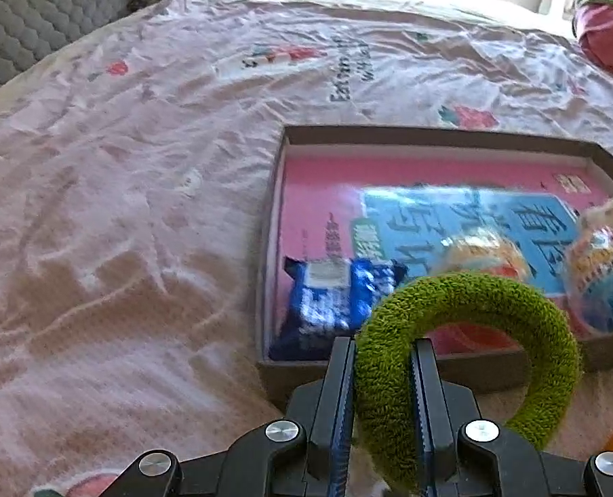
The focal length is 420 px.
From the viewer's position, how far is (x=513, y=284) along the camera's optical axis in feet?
0.399

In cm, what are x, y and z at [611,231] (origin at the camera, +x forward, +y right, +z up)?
(18.9, 16.9, 0.9)

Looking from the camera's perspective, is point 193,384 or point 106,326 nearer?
point 193,384

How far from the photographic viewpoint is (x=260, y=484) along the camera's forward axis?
0.221 feet

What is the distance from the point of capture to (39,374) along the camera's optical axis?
0.184 metres

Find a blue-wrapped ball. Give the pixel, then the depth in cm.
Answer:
(606, 278), 17.1 cm

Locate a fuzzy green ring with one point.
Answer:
(480,311)

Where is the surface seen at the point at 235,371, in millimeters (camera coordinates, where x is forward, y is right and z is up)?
(197, -36, -59)

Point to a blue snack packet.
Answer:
(333,299)

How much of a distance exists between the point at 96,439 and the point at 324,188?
23.1 centimetres

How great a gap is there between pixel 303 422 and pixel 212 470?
2.3 centimetres

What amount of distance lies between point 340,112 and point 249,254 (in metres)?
0.228

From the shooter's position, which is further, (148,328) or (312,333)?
(148,328)

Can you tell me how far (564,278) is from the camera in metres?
0.209

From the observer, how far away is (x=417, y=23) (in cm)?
73.3

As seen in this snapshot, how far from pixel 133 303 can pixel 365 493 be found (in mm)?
158

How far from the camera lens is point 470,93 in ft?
1.570

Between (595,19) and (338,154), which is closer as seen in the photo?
(338,154)

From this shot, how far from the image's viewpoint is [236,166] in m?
0.330

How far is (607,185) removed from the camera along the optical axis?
0.311 m
